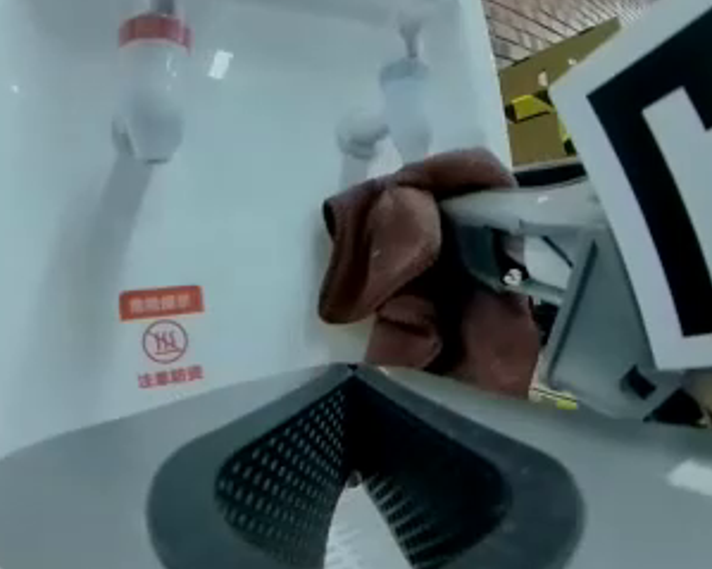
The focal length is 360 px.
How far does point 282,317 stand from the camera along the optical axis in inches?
6.69

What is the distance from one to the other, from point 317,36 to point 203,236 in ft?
0.41

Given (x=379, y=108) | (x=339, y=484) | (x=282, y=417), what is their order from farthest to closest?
1. (x=379, y=108)
2. (x=339, y=484)
3. (x=282, y=417)

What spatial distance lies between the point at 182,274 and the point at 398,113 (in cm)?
11.8

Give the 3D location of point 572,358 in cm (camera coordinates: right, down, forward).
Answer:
(5.4, 2.1, 8.6)

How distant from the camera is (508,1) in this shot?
0.82 metres

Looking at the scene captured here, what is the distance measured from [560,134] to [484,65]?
0.52 metres

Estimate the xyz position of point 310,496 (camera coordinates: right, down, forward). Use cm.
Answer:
(-1.2, 5.9, 9.6)

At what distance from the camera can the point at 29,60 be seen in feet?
0.31

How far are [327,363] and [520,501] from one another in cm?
13.3

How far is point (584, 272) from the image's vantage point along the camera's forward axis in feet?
0.24

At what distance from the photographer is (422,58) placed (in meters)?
0.14

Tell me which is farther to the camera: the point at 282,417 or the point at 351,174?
the point at 351,174

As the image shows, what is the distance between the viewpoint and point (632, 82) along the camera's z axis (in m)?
0.05

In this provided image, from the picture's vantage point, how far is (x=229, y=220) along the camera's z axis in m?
0.15

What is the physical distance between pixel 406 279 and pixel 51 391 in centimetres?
15.1

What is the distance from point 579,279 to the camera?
0.239 ft

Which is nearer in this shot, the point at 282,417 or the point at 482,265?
the point at 282,417

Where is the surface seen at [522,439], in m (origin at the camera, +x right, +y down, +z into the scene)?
(0.035, 0.034, 0.074)

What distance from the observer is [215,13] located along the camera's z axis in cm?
13.4

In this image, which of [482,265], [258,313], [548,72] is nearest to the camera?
[482,265]

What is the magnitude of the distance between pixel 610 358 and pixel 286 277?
0.434 ft

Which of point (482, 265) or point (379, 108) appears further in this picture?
point (379, 108)
